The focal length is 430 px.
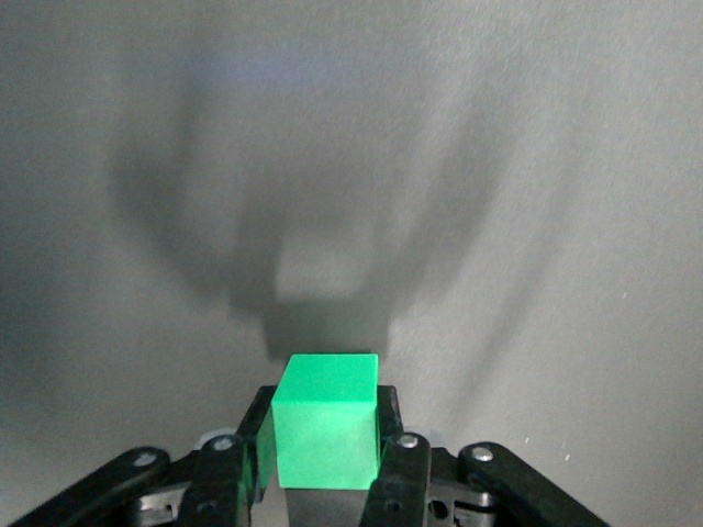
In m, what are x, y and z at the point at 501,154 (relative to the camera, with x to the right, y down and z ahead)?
(0.054, -0.042, 0.158)

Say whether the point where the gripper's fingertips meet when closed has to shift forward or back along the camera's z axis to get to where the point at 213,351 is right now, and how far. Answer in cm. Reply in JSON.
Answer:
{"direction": "forward", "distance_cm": 2.0}

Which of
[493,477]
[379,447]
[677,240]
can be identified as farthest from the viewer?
[677,240]

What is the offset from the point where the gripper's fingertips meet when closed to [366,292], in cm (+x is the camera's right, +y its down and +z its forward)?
(1.5, -5.2, 1.1)

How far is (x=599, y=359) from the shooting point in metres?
0.185

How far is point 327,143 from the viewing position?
0.515 ft

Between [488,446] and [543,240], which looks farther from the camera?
[543,240]

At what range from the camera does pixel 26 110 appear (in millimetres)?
154

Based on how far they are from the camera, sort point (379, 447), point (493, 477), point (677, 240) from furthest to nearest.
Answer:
point (677, 240)
point (379, 447)
point (493, 477)

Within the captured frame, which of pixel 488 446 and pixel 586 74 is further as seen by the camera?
pixel 586 74

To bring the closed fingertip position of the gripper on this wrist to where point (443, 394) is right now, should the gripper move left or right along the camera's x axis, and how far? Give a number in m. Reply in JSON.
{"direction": "right", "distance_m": 0.050}

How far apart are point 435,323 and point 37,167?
167 mm

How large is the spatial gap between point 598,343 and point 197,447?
0.164 m

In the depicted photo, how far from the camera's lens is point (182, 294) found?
0.577ft

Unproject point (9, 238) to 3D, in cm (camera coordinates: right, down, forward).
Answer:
(-13.8, -1.2, 16.9)

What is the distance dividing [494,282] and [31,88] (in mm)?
188

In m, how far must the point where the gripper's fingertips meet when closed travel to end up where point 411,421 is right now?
0.048

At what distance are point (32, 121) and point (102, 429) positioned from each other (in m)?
0.136

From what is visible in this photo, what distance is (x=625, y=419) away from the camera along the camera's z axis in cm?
19.5

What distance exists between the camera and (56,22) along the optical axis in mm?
145

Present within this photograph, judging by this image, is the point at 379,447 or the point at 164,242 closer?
the point at 379,447

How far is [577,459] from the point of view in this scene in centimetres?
20.2

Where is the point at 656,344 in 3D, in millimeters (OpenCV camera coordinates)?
(130, 33, 182)

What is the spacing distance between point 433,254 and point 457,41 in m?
0.077

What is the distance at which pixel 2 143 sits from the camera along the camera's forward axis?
15.7 centimetres

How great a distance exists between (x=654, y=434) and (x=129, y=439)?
0.246 metres

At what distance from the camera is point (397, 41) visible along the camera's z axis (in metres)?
0.146
